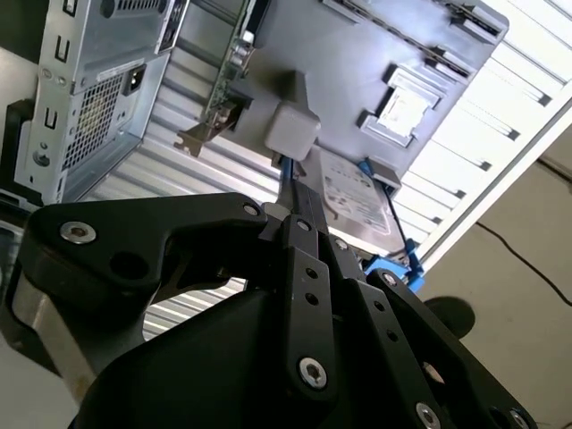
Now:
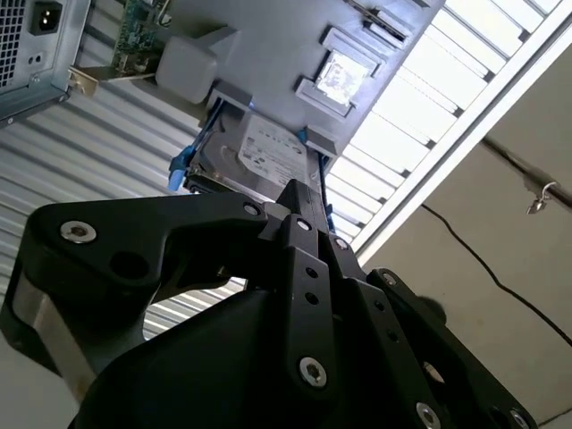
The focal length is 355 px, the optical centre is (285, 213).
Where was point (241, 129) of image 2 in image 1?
[316, 168]
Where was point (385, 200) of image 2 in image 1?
[440, 220]
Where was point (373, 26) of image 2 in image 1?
[438, 65]
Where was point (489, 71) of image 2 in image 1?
[545, 95]
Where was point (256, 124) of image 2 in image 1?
[327, 161]
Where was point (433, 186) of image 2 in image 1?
[488, 205]
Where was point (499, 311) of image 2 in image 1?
[529, 307]
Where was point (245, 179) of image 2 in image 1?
[337, 224]
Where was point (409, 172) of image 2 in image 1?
[464, 193]
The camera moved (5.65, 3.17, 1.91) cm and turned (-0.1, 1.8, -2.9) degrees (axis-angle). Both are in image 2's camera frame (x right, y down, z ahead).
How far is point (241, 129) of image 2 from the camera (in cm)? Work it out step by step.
Match in image 1: (316, 168)
Lens distortion: small
With the camera's turn undone = (316, 168) rotated by (0.1, -1.8, 2.9) degrees = (307, 169)
Shift in x = 307 - 241 = 66 px
Pixels from centre = 307 - 285 = 22 px
Depth = (focal length × move right - pixels from centre × move ahead) / shift = (355 × 5.65 - 22 × 1.91) / 66 = (2005.75 - 42.02) / 66 = 1963.73 / 66 = 29.8 cm
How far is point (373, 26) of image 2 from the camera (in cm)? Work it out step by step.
Match in image 1: (438, 65)
Lens distortion: small
With the camera's turn undone = (438, 65) rotated by (0.1, -1.8, 2.9) degrees = (432, 74)
Shift in x = 432 - 373 = 59 px
Pixels from centre = 432 - 285 = 147 px
Depth = (focal length × move right - pixels from centre × move ahead) / shift = (355 × 5.65 - 147 × 1.91) / 59 = (2005.75 - 280.77) / 59 = 1724.98 / 59 = 29.2 cm
